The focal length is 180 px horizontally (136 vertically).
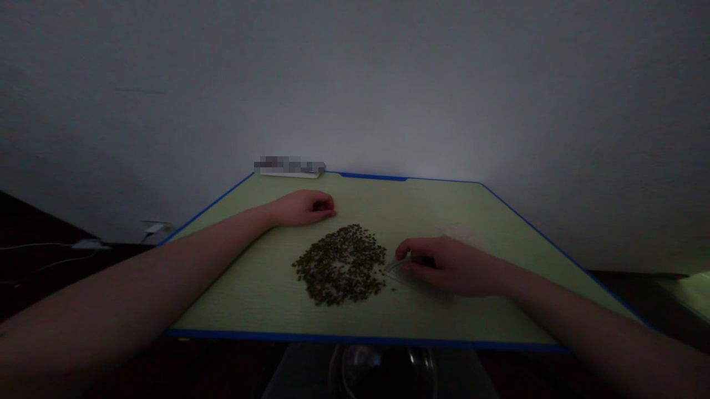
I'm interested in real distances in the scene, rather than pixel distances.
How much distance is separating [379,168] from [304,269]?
1.284 feet

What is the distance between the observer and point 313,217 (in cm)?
30.7

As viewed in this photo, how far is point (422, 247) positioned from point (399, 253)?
0.04m

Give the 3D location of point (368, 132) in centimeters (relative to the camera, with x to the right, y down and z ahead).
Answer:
(2.8, -25.6, 49.2)

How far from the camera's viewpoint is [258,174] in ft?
1.46

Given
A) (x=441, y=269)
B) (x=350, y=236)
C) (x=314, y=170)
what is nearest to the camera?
(x=441, y=269)

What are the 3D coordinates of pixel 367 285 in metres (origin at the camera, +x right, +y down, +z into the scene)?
(0.011, 0.143, 0.225)

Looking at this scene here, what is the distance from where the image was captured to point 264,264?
23.8cm

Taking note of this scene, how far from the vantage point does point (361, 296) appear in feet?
0.70

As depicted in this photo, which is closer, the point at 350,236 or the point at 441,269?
the point at 441,269

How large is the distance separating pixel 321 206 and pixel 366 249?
0.14 metres

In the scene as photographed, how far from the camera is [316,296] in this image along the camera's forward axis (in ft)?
0.69

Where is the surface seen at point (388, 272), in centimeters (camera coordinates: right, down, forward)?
(4.2, 13.1, 24.5)

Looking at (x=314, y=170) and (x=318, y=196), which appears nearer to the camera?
(x=318, y=196)

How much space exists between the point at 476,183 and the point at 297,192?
1.623ft

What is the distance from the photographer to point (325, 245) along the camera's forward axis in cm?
27.0

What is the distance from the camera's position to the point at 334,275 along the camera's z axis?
0.23m

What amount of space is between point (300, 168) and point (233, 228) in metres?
0.28

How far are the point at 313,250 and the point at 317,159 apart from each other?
13.97 inches

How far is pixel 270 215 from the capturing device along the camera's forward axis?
26.1 centimetres

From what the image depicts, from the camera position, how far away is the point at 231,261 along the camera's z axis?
0.23 m

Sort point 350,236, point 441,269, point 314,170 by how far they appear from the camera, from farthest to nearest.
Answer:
1. point 314,170
2. point 350,236
3. point 441,269
